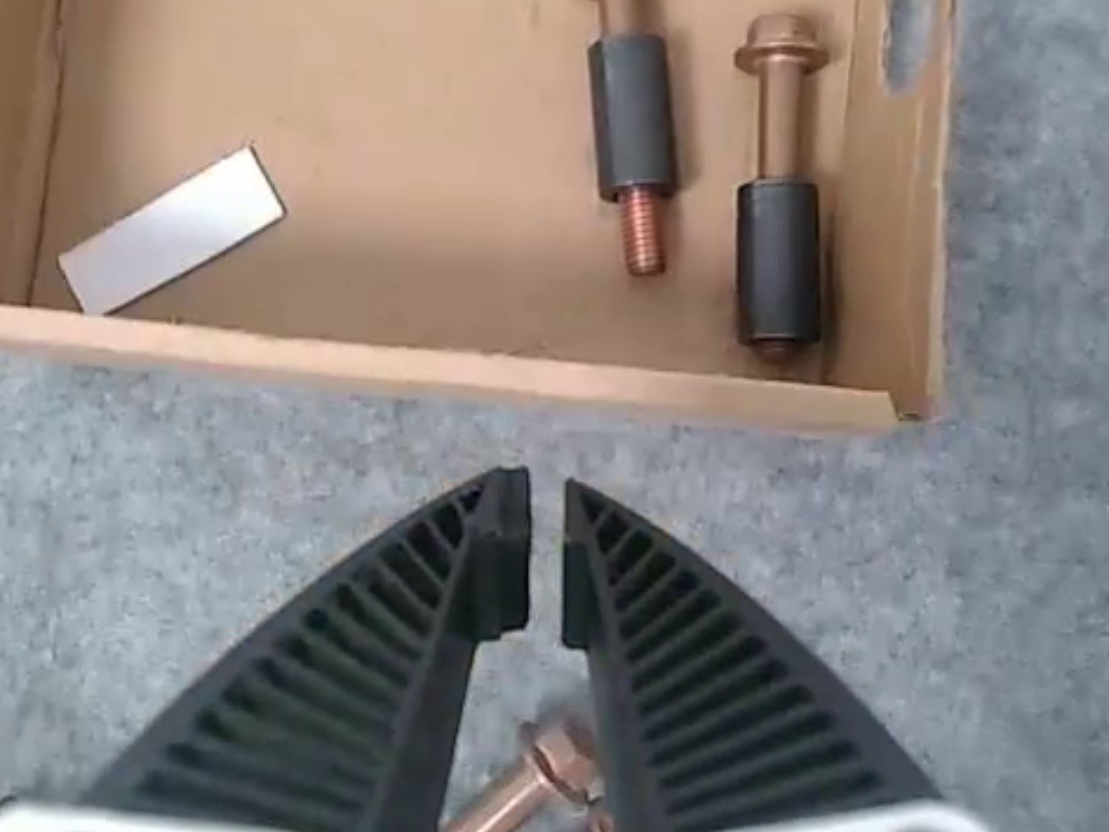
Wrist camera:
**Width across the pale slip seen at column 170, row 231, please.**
1.8 cm

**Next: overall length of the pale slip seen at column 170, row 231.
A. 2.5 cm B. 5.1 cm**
B

